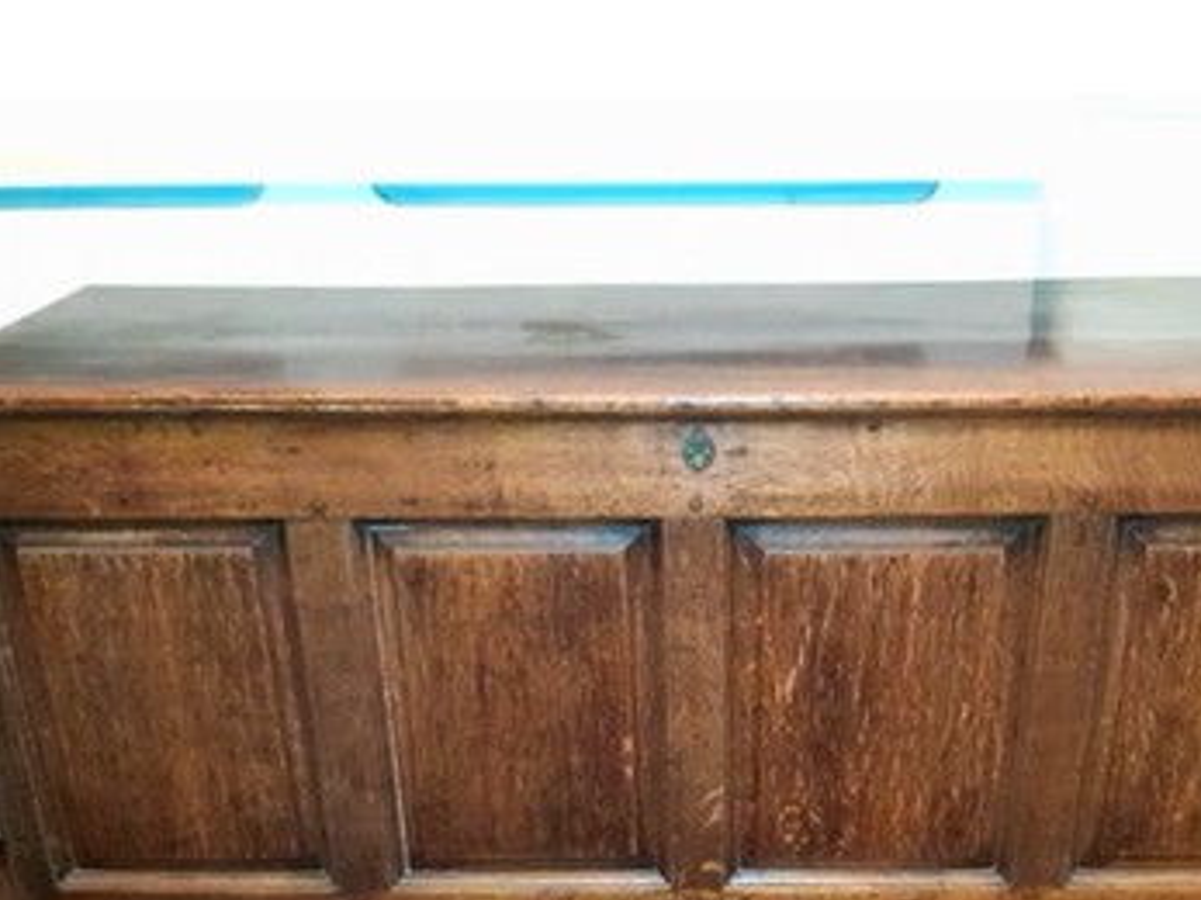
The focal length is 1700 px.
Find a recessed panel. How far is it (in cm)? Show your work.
Position in the image: (873, 694)
Opposite edges: (835, 867), (911, 527)
Span in the image = sqrt((911 - 835)**2 + (867 - 527)**2) = 348 px
Real span ~ 32.0 cm
Distance = focal length * real span / span in the image = 1700 * 32.0 / 348 = 156.3 cm
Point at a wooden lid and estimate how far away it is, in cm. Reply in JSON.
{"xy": [707, 347], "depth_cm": 156.7}
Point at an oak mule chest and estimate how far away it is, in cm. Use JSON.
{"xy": [697, 683], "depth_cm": 154.8}
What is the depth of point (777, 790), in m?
1.613
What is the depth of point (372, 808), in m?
1.608
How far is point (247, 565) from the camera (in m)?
1.520
